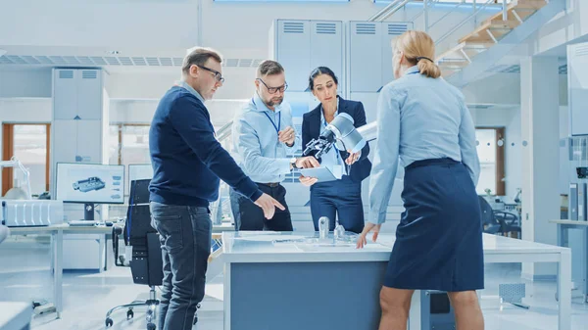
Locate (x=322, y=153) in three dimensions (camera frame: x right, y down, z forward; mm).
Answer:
(129, -52, 2459)

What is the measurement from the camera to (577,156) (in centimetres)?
539

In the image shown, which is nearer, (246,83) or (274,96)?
(274,96)

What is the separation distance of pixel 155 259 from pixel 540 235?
4419 millimetres

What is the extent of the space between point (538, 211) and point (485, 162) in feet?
16.7

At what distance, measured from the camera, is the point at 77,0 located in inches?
254

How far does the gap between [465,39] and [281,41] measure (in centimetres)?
217

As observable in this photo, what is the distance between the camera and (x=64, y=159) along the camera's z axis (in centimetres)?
784

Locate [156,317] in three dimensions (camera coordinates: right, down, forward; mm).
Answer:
(-1026, 1140, 4117)

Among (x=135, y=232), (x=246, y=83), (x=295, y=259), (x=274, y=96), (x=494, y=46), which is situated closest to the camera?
(x=295, y=259)

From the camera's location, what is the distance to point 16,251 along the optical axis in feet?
30.9

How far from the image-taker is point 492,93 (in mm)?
9289

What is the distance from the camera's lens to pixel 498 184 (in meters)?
11.1

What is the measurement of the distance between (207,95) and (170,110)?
250mm

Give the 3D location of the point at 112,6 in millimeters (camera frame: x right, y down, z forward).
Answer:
(-2124, -1855, 6453)

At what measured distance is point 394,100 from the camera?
1803 millimetres

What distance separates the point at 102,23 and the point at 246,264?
18.2 ft

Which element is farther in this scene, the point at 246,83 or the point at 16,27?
the point at 246,83

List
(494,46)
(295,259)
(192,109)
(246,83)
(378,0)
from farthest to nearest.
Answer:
(246,83)
(378,0)
(494,46)
(192,109)
(295,259)

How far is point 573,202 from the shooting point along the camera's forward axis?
5.48 meters

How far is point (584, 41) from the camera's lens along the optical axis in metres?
5.64

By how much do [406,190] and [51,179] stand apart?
7.38 meters
